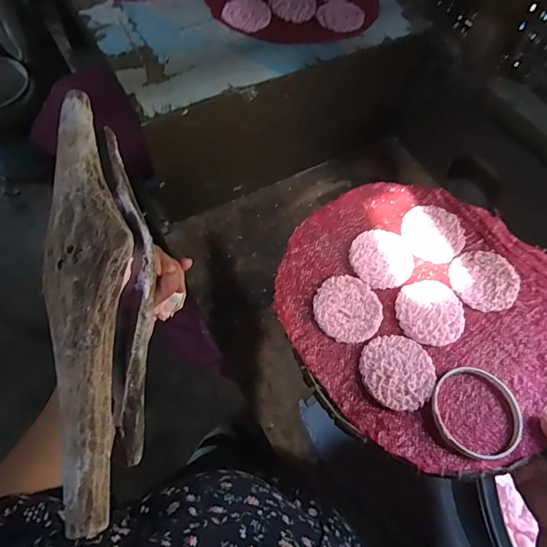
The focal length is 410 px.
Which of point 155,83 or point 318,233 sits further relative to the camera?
point 155,83

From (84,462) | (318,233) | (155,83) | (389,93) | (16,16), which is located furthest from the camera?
(16,16)

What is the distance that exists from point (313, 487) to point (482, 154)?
26.25 inches

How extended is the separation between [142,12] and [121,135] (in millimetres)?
392

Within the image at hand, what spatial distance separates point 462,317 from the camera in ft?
1.54

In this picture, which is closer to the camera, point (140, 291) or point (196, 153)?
point (140, 291)

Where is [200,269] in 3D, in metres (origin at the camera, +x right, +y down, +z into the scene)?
(-0.128, -0.007, 0.722)

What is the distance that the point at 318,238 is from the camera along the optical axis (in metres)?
0.50

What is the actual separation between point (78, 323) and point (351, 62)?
60.5 cm

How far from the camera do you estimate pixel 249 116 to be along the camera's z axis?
63.5 centimetres

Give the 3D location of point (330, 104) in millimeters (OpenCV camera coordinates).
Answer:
(101, -300, 720)

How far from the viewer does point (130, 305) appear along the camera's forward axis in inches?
11.32

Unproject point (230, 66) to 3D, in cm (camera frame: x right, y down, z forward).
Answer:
(-6.5, -31.4, 61.7)

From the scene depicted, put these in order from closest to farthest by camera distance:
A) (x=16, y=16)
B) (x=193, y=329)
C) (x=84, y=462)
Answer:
(x=84, y=462) < (x=193, y=329) < (x=16, y=16)

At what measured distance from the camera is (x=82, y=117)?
328 mm

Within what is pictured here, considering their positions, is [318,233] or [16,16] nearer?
[318,233]

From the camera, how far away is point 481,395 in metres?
0.43

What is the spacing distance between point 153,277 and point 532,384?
1.336 ft

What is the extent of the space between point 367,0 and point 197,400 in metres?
1.14

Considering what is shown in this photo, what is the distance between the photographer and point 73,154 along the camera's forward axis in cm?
31.1

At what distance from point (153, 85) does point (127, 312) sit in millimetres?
435

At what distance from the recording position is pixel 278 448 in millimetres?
587

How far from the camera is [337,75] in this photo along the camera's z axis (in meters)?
0.67
